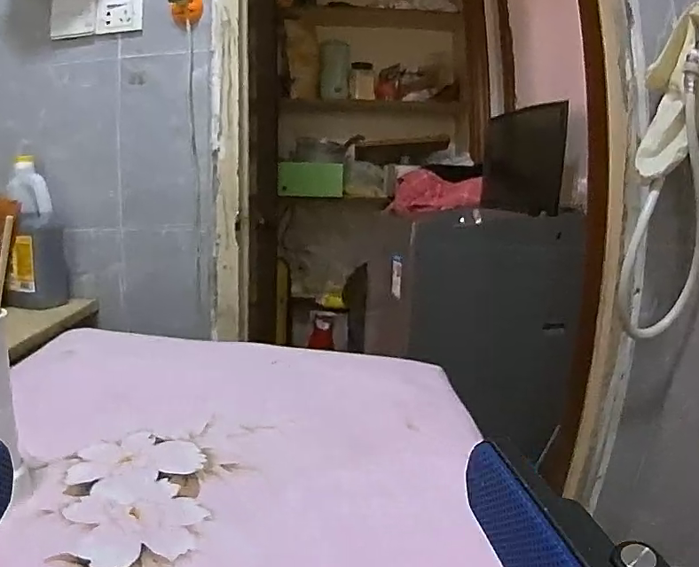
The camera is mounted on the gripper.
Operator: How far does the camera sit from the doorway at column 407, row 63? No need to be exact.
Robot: 7 ft
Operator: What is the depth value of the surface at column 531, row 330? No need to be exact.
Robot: 4 ft
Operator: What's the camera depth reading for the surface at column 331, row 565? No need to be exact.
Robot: 1 ft
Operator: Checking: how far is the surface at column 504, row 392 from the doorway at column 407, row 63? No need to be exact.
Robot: 5 ft
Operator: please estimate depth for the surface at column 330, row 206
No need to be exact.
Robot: 7 ft
